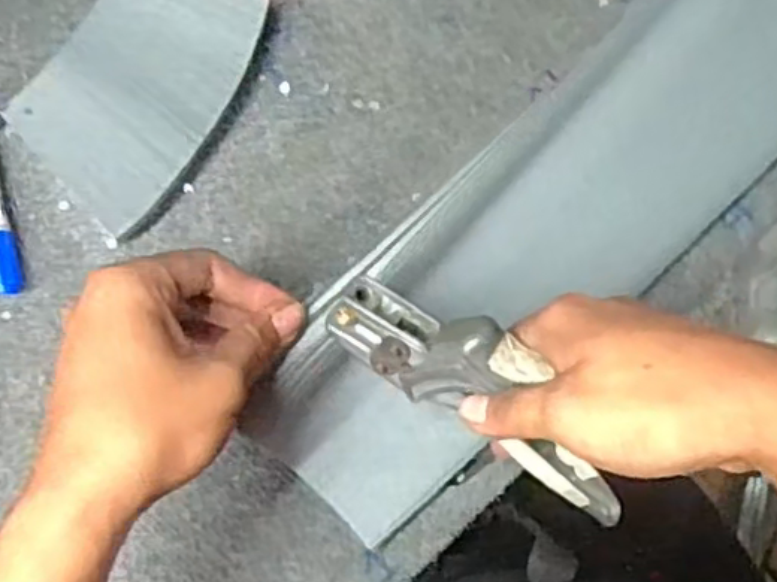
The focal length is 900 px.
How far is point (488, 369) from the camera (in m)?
0.396
